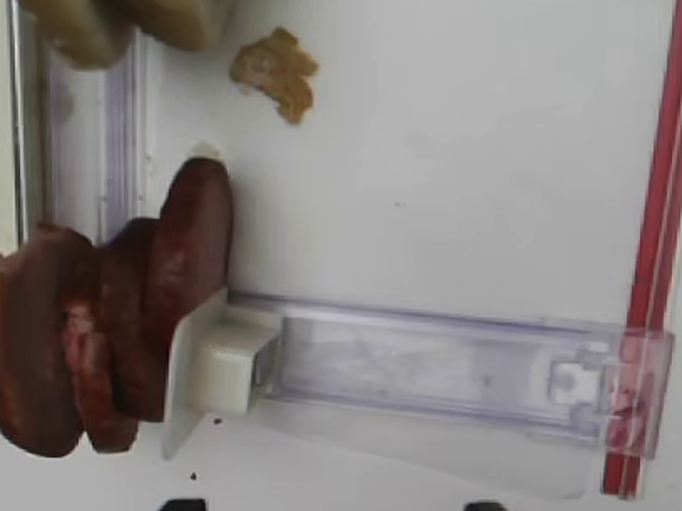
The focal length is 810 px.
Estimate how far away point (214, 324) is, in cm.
23.5
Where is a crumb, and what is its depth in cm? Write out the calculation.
Pixel: (273, 69)
Endpoints: (247, 45), (313, 96)
Span in pixels = sqrt((313 - 247)**2 + (96 - 45)**2) = 83 px
Actual span ~ 2.4 cm
Distance from the camera = focal length * actual span / span in pixels = 810 * 2.4 / 83 = 23.4 cm
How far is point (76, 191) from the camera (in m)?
0.263
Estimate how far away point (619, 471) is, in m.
0.251
